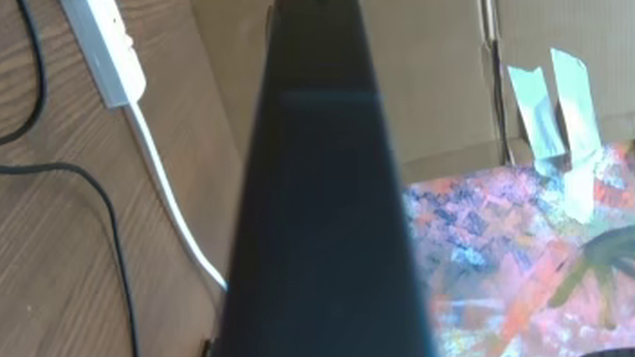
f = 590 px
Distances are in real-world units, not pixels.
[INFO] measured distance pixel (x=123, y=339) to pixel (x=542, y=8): 756 millimetres
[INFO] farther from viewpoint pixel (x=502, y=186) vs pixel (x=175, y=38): Pixel (x=502, y=186)
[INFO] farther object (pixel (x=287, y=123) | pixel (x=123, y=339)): Pixel (x=123, y=339)
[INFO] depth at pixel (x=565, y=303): 1142 millimetres
